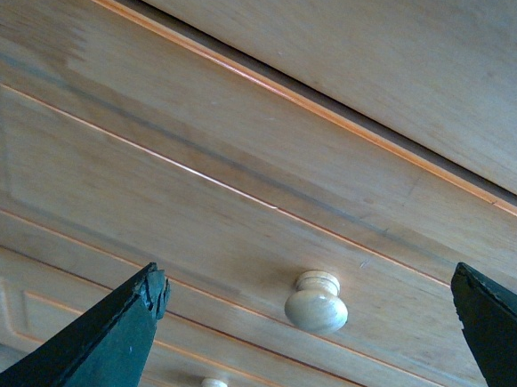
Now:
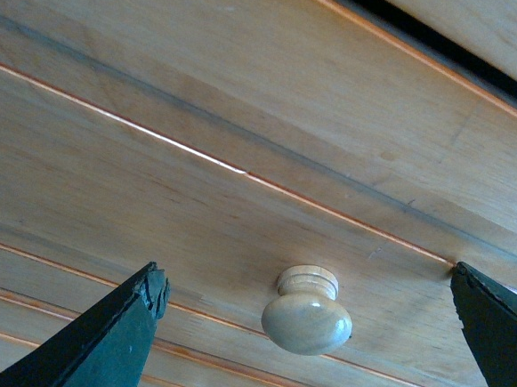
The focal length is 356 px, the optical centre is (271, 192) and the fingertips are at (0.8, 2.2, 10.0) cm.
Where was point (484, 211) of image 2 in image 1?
[436, 237]
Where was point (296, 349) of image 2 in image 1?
[308, 328]
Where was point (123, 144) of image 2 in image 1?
[198, 188]
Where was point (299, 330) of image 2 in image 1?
[310, 314]
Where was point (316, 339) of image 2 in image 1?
[321, 321]
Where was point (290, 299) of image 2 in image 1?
[304, 293]
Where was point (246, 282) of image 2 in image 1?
[274, 282]
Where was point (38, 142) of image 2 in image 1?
[143, 185]
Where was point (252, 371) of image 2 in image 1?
[274, 354]
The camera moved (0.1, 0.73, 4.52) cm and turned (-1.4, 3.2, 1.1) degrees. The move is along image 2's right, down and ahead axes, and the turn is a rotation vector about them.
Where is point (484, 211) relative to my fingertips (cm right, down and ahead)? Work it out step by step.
Match in image 1: (436, 237)
Lens distortion: small
Without the rotation = (436, 237) rotated by (1.4, -3.2, -1.1) degrees = (413, 224)
Parallax in x = 413 - 484 = -71 px
Pixels from centre = 413 - 271 = 142 px
Depth = (focal length * move right - pixels from centre * move ahead) / parallax = (356 * 0.1 - 142 * 4.52) / (-71) = (35.6 - 641.84) / (-71) = -606.24 / (-71) = 8.5 cm
Right of the camera = (x - centre x) * depth / focal length = (484 - 271) * 8.5 / 356 = 5.1 cm
Down from the camera = (y - centre y) * depth / focal length = (211 - 192) * 8.5 / 356 = 0.5 cm
From the fingertips = (right, down, depth) - fingertips = (5.1, 0.5, 8.5) - (0.8, 2.2, 10.0) = (4.3, -1.7, -1.5) cm
Between the fingers? no
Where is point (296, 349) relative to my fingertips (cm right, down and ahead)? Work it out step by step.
Match in image 1: (308, 328)
Lens distortion: small
Without the rotation = (308, 328) rotated by (1.4, -3.2, -1.1) degrees = (290, 317)
Parallax in y = 317 - 349 = -32 px
Pixels from centre = 317 - 192 = 125 px
Depth = (focal length * move down - pixels from centre * move ahead) / parallax = (356 * 0.73 - 125 * 4.52) / (-32) = (259.88 - 565) / (-32) = -305.12 / (-32) = 9.5 cm
Right of the camera = (x - centre x) * depth / focal length = (296 - 271) * 9.5 / 356 = 0.7 cm
Down from the camera = (y - centre y) * depth / focal length = (349 - 192) * 9.5 / 356 = 4.2 cm
From the fingertips = (right, down, depth) - fingertips = (0.7, 4.2, 9.5) - (0.8, 2.2, 10.0) = (-0.1, 2.0, -0.5) cm
Between the fingers? maybe
